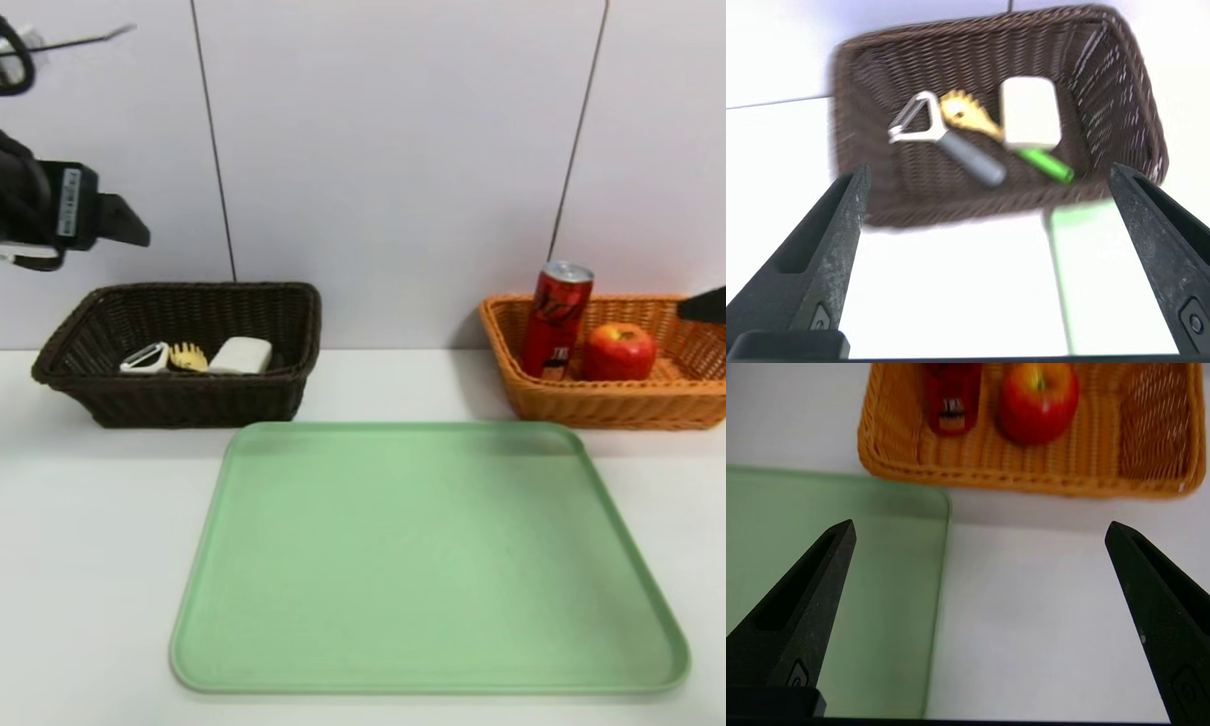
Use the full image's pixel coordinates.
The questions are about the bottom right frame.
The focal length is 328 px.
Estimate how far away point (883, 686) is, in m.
0.32
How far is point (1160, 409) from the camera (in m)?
0.31
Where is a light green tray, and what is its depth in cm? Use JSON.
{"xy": [777, 513], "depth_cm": 37.3}
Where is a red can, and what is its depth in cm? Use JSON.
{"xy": [951, 394], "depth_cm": 29.7}
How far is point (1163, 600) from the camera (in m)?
0.08
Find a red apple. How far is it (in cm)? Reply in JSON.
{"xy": [1037, 406], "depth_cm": 30.2}
